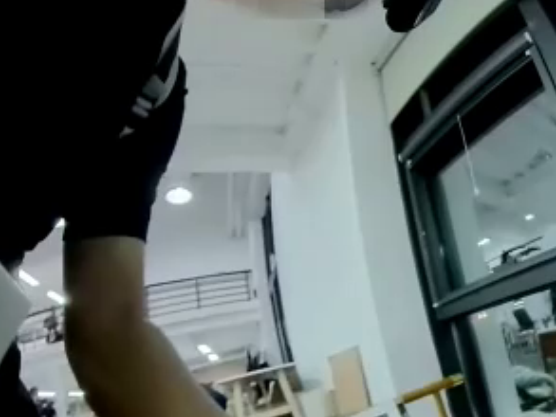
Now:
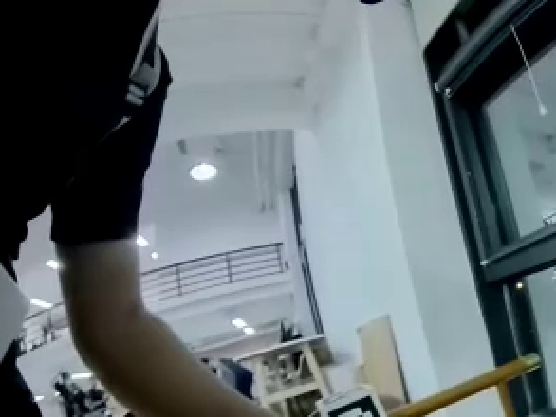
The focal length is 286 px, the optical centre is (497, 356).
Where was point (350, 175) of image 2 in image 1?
[326, 226]
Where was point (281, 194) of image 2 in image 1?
[253, 222]
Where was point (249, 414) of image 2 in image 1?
moved
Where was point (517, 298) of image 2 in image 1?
[463, 333]
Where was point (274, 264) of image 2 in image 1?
[242, 291]
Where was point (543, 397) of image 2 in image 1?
[488, 414]
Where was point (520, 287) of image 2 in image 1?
[466, 324]
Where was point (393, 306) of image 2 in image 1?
[361, 339]
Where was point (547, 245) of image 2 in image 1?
[486, 291]
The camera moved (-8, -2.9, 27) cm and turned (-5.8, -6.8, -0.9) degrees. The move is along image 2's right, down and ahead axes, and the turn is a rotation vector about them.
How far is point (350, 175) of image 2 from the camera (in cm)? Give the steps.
In image 1: (326, 226)
Lens distortion: too large to triangulate
Depth ≈ 114.0 cm
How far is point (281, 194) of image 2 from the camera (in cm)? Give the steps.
In image 1: (253, 222)
Lens distortion: too large to triangulate
Depth ≈ 470.3 cm
